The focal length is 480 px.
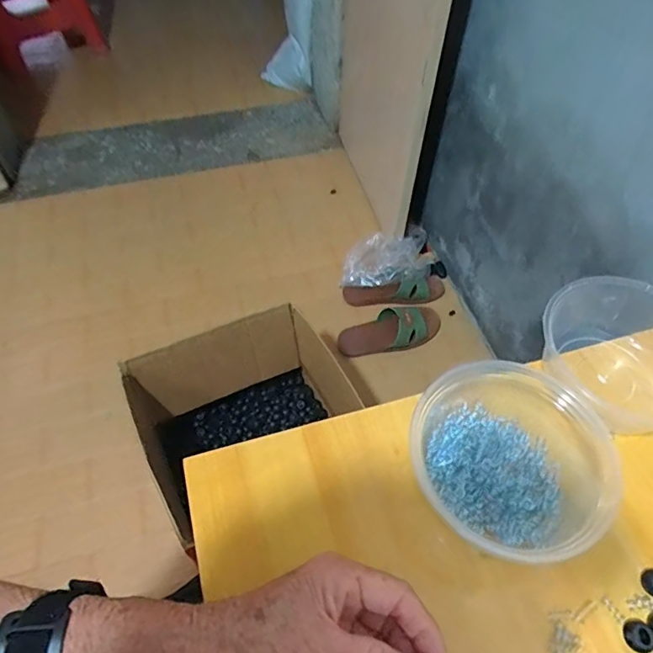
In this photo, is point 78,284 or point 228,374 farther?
point 78,284

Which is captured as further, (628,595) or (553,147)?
(553,147)

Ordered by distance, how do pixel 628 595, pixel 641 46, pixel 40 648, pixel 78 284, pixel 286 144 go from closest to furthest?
pixel 40 648 < pixel 628 595 < pixel 641 46 < pixel 78 284 < pixel 286 144

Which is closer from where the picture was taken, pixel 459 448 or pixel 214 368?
pixel 459 448

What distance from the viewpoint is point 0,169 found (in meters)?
1.18

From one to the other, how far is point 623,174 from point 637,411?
0.35 meters

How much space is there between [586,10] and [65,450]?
106.1cm

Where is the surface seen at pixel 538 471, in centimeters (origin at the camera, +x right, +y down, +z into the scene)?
(15.9, 10.9, 36.3)

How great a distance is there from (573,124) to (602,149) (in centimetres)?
6.3

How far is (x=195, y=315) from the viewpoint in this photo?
1.11m

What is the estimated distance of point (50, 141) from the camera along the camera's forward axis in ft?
3.78

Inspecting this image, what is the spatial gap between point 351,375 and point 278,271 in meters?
0.33

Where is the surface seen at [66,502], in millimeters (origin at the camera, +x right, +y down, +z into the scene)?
(-448, 305, 835)

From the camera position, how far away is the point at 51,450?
0.89 metres

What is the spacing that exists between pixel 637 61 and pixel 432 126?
0.50 m

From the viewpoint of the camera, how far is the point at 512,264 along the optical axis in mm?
901

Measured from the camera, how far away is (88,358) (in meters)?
1.02

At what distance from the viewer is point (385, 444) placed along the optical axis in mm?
392

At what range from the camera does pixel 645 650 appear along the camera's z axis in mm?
311

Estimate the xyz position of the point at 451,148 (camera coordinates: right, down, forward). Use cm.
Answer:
(26.1, -37.1, 100.9)

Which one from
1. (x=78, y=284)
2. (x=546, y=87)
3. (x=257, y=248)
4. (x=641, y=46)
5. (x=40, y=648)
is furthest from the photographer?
(x=257, y=248)

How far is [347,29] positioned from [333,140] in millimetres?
344

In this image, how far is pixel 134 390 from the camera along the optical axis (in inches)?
29.21
